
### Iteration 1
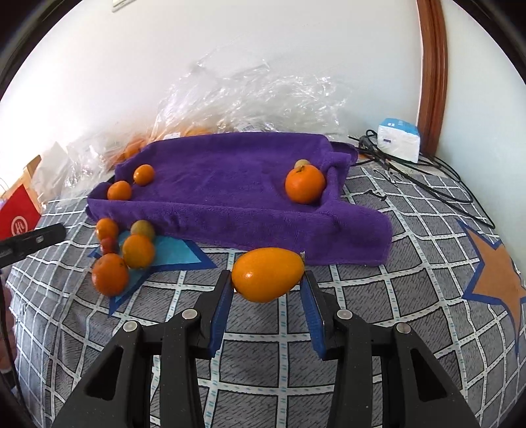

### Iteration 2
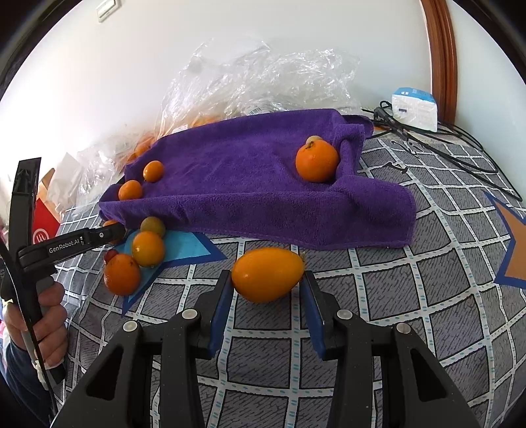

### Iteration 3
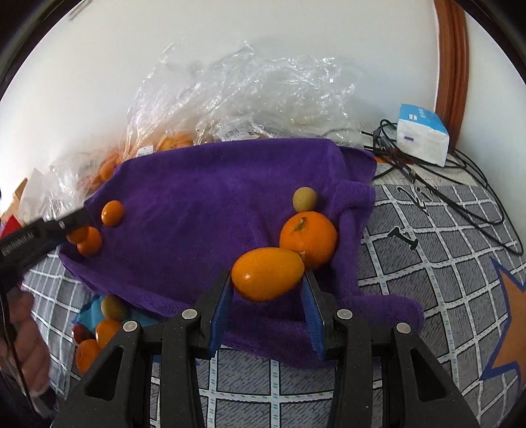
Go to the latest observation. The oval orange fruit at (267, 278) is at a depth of 10 cm.
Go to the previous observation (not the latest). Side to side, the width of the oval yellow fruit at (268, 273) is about 4 cm.
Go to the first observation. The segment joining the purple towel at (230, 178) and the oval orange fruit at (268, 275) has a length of 19 cm.
